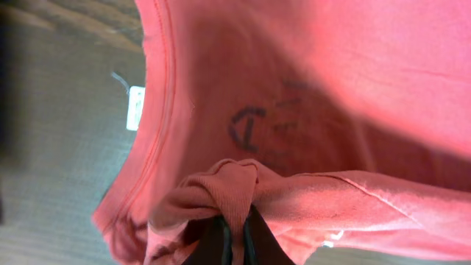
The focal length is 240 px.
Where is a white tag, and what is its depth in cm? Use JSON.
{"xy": [136, 90], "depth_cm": 18.0}
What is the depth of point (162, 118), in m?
0.180
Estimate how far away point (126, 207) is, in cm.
18.2
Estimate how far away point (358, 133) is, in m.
0.206
